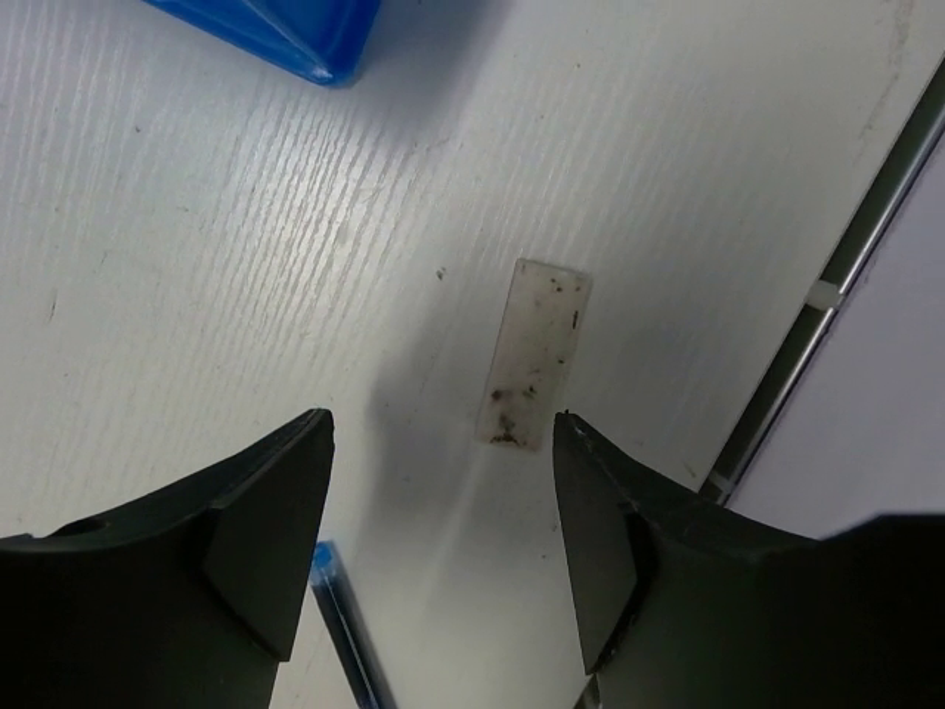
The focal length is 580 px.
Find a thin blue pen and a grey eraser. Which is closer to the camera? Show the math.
Thin blue pen: at (343, 621), depth ≈ 19.4 cm
Grey eraser: at (535, 355), depth ≈ 17.1 cm
Depths: 17.1 < 19.4
Closer: grey eraser
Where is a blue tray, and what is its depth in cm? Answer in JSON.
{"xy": [296, 30], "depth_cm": 12.1}
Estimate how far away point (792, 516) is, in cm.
18.2
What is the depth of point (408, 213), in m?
0.17
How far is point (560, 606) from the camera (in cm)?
19.6
